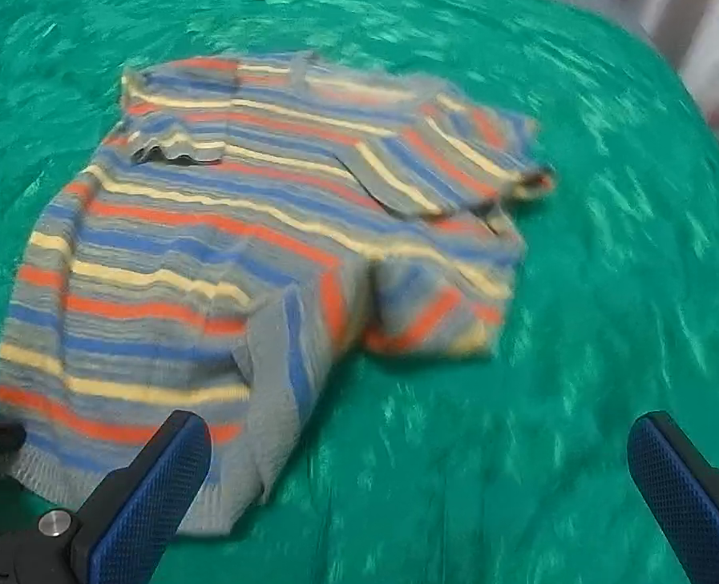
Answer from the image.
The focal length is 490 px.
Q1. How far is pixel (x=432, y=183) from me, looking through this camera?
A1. About 40.4cm

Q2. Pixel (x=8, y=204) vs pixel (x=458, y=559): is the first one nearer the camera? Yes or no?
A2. No

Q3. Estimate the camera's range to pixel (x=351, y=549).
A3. About 23.7cm

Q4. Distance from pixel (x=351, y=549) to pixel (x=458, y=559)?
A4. About 5.8cm

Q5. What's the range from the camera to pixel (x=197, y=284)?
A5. About 30.1cm

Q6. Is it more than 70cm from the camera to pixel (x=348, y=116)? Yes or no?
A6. No

